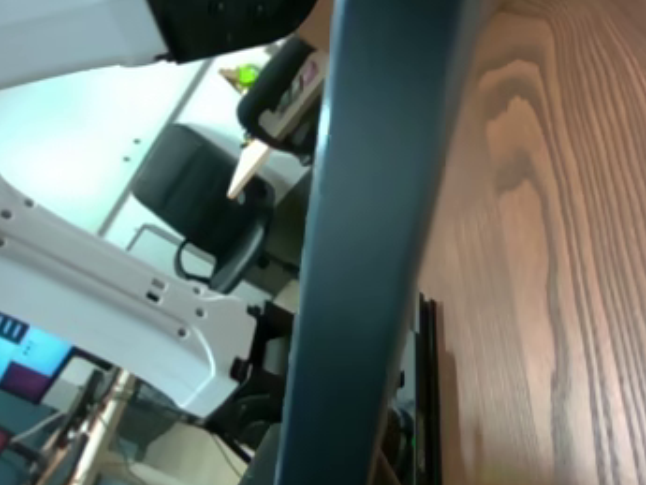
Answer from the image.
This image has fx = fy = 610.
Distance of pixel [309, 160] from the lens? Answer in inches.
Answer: around 78.6 in
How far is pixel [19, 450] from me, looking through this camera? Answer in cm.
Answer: around 189.8 cm
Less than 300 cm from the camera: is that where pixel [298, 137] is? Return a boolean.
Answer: true
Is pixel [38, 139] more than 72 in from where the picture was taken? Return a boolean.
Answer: true
